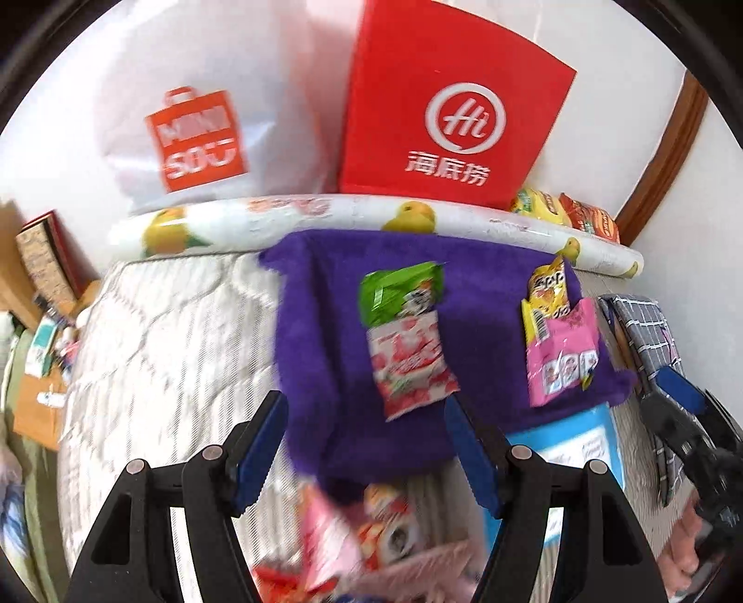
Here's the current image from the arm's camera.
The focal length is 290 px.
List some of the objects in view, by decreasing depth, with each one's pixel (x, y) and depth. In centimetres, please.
1. red snack bag: [589, 219], 40.8 cm
2. yellow snack bag: [532, 203], 36.3 cm
3. yellow snack bag: [548, 296], 26.5 cm
4. white patterned roll: [250, 224], 23.9 cm
5. green snack bag: [385, 296], 22.0 cm
6. pink snack bag: [562, 352], 21.7 cm
7. pink snack bag: [411, 372], 20.9 cm
8. red paper bag: [197, 139], 18.1 cm
9. purple cloth: [338, 433], 16.9 cm
10. blue and white package: [579, 438], 15.5 cm
11. red snack bag: [393, 534], 12.4 cm

